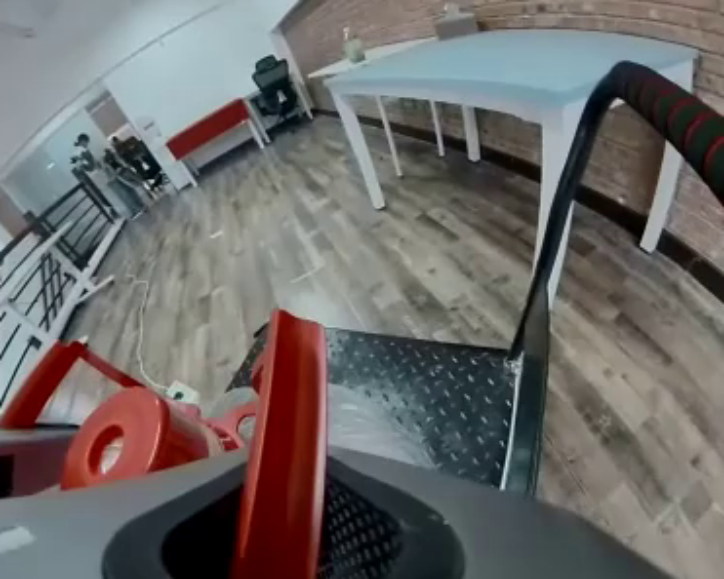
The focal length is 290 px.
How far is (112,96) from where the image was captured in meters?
2.777

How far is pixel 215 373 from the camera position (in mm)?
1130

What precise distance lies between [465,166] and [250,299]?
1.468 metres

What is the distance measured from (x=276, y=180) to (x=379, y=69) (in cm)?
180.3

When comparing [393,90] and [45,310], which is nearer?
[393,90]

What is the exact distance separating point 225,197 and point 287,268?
1724mm

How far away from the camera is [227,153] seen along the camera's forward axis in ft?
12.987

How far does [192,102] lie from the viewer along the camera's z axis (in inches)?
131.34

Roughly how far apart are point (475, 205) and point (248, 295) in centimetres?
123.2

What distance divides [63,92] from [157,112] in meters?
1.529

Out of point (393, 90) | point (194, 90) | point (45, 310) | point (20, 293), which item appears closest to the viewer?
point (393, 90)

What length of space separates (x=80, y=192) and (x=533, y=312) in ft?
17.938

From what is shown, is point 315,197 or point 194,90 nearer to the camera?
point 315,197

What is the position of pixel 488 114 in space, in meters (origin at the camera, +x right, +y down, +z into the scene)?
(0.722, -0.940, 1.476)

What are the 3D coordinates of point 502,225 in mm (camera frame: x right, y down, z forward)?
(635, -285, 1304)

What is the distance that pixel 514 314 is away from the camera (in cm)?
98.9

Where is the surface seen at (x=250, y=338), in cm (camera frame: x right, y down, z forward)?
(-48.7, 21.8, 122.4)

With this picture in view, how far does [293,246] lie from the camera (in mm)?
1647

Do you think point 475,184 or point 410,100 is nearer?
point 475,184

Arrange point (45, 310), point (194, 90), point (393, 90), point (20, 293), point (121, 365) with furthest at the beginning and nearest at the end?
point (194, 90) → point (45, 310) → point (20, 293) → point (121, 365) → point (393, 90)

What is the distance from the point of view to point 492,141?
62.00 inches

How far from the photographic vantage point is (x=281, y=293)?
138.3cm

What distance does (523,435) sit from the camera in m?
0.356
